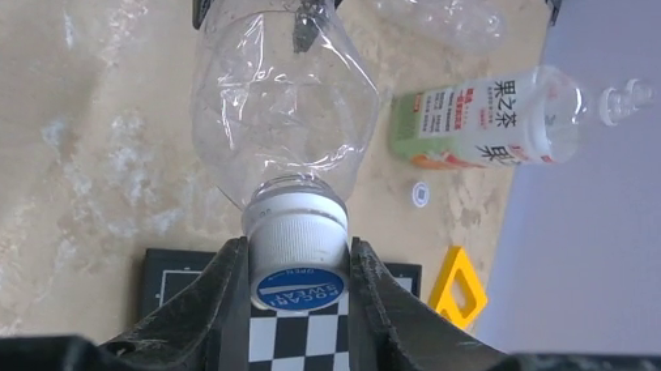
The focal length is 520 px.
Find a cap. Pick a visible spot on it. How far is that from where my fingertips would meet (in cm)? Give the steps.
Where the fingertips would meet: pixel (300, 252), depth ≈ 14.9 cm
Cap: pixel (297, 229), depth ≈ 14.1 cm
Forward = object depth − fingertip depth = 14.1 − 14.9 = -0.8 cm
Right of the fingertips ≈ -0.1 cm
Down from the fingertips ≈ -0.7 cm
Straight-line distance = √(forward² + right² + down²) = √((-0.8)² + (-0.1)² + (-0.7)²) = 1.1 cm
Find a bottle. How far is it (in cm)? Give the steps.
Position in the image: (285, 105)
Opposite edges: (196, 77), (377, 102)
Apparent span = √((377 − 196)² + (102 − 77)²) = 183 px
Real span ≈ 6.3 cm
Depth = focal length × real span ÷ apparent span = 520 × 6.3 ÷ 183 = 17.9 cm
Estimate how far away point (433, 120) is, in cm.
51.7
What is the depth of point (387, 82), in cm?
56.2
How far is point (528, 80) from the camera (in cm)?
45.2
